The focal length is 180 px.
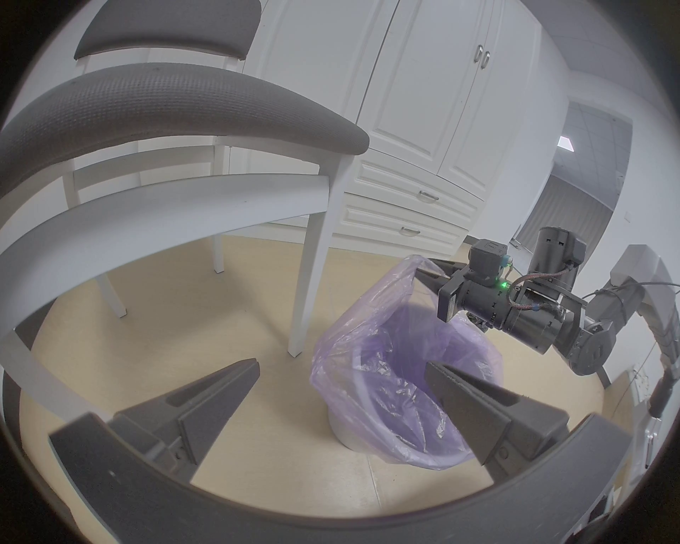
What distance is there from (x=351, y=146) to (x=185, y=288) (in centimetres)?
57.8

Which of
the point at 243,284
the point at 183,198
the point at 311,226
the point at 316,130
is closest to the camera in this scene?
the point at 183,198

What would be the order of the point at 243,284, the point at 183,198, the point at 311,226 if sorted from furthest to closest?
the point at 243,284
the point at 311,226
the point at 183,198

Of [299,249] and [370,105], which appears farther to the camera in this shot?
[299,249]

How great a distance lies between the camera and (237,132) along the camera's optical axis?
0.069 meters

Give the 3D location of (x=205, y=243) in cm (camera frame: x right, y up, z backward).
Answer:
(-52.7, 11.5, -62.0)

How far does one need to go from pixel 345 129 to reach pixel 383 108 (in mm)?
598

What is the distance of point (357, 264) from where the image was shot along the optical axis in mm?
794

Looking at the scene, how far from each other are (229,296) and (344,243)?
0.540 m

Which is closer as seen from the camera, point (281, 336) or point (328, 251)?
point (281, 336)

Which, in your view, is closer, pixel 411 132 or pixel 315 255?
pixel 315 255

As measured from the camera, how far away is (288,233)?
2.497ft

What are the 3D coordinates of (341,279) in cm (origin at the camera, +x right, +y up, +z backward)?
(0.7, -2.4, -68.1)

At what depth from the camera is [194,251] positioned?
571 millimetres

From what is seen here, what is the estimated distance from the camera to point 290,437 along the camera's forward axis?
0.867 ft

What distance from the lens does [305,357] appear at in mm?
408

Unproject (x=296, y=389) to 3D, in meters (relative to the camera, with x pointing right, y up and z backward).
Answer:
(-0.090, -0.247, -0.343)

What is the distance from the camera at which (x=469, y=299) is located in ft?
0.724

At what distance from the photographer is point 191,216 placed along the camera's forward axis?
0.087 metres

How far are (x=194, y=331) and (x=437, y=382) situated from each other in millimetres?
498

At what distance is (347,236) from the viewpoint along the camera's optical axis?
821 mm

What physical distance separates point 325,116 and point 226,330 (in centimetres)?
46.8

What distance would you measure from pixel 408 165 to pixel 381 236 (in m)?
0.335
